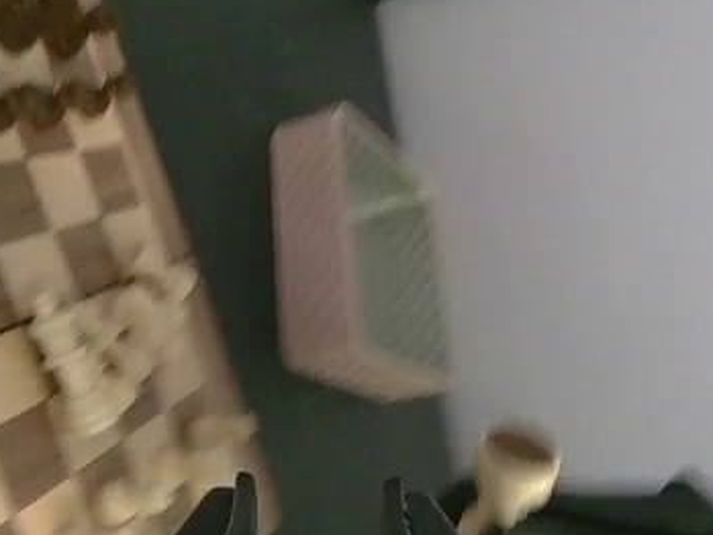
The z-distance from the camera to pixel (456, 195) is 82.8 centimetres.
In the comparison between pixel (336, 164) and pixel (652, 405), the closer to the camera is pixel (336, 164).
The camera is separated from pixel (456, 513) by 17.1 centimetres.
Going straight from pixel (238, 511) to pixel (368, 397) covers 52.1 centimetres.
